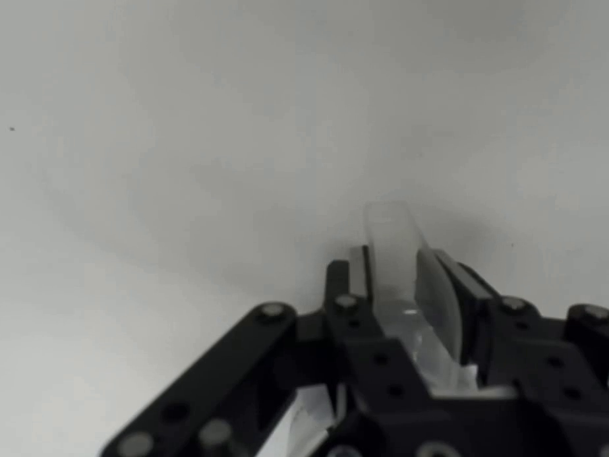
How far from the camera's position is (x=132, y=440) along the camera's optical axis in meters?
0.083

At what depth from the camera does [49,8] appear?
18.9 centimetres

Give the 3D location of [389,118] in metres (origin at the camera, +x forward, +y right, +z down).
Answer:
(0.215, 0.038, -0.049)

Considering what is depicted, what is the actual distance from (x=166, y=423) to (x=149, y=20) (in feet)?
0.535

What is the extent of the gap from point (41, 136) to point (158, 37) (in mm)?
66

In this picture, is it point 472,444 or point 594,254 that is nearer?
point 472,444

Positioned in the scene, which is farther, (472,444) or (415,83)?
(415,83)

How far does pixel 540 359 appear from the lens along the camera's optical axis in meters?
0.098

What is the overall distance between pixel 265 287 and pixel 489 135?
128 millimetres

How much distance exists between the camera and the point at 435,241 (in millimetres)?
239

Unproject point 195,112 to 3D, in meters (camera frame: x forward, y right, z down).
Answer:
(0.208, -0.047, -0.050)

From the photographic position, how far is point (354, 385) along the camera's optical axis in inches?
3.70

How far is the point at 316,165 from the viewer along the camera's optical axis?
0.220 metres

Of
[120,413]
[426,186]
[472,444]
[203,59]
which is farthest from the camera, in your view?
[120,413]

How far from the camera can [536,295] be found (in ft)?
0.838

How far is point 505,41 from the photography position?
0.676ft

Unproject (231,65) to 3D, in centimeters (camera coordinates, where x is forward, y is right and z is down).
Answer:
(20.2, -3.0, -6.8)

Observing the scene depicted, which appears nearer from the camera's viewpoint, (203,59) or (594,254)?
(203,59)

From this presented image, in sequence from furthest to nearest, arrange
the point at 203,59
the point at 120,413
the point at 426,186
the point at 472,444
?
the point at 120,413 → the point at 426,186 → the point at 203,59 → the point at 472,444

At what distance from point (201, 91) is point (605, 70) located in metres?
0.178

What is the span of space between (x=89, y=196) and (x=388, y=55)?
0.478 ft

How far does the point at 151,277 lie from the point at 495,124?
0.176 metres

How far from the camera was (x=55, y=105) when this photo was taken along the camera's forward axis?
0.203 meters
